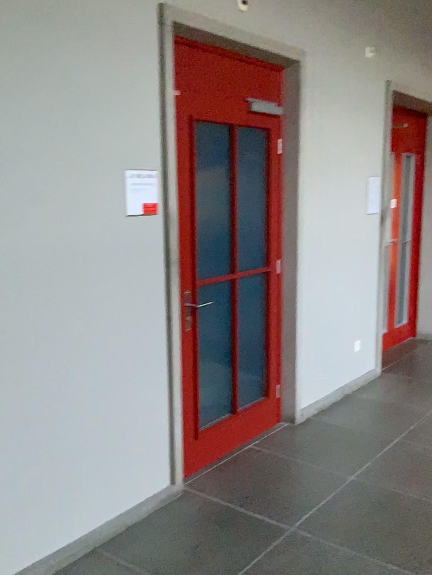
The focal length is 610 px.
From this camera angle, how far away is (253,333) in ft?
14.2

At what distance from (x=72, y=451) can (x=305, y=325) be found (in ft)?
7.29

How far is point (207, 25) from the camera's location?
127 inches

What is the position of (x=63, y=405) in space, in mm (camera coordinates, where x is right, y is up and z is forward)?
(-661, -513, 2632)

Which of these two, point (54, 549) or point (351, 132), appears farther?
point (351, 132)

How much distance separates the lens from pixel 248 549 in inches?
110

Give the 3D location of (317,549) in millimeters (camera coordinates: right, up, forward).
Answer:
(460, -1195, 2795)

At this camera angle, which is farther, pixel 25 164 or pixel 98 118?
pixel 98 118

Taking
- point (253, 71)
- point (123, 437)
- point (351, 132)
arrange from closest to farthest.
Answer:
point (123, 437), point (253, 71), point (351, 132)

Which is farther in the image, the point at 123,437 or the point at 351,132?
the point at 351,132

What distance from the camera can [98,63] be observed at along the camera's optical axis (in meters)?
2.64

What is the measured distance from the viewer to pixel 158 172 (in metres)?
3.01

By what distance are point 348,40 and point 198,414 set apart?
3005mm

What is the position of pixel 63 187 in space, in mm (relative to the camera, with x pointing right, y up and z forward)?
(-637, 420, 2542)

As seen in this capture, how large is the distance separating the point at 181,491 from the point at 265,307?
4.72 feet

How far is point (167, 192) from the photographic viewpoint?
10.0 ft

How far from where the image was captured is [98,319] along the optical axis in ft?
9.09

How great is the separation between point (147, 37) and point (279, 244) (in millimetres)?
1661

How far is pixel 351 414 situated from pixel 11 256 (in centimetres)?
299

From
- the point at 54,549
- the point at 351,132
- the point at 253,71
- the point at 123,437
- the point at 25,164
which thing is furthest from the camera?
the point at 351,132

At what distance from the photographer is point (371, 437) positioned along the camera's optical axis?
13.4ft

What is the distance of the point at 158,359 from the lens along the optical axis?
315 cm

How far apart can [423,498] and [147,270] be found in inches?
74.5
